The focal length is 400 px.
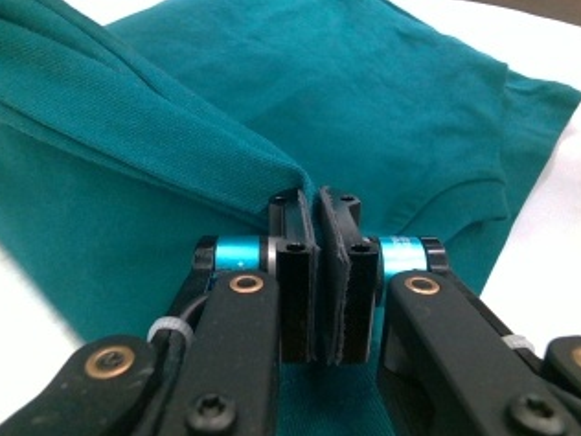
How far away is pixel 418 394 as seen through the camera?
0.071 metres

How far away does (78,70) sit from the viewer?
0.122m

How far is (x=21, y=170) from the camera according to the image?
136 millimetres

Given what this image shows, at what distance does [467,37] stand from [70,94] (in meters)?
0.281

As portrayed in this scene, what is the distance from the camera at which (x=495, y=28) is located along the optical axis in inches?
12.20

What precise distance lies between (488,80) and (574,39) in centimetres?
14.0

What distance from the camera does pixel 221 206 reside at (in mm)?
132

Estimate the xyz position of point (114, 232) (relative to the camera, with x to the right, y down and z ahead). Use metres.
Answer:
(-0.057, 0.005, 0.126)

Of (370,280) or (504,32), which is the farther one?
(504,32)

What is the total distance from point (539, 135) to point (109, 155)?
0.727ft

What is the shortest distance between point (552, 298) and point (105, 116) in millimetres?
193

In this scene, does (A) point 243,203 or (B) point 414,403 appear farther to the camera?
(A) point 243,203

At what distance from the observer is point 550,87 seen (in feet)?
0.809

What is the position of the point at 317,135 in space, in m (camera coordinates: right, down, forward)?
(0.012, -0.038, 0.185)

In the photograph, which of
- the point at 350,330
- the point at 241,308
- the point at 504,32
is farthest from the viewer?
the point at 504,32

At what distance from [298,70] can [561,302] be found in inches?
6.45

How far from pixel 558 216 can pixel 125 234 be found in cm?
20.6

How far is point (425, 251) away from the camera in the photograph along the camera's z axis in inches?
3.59

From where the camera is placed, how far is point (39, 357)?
0.124 m

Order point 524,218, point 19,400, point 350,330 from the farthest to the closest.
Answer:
1. point 524,218
2. point 19,400
3. point 350,330

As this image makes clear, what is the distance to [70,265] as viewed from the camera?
123mm

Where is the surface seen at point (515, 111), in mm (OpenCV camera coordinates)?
(131, -62, 236)

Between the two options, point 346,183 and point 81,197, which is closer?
point 81,197
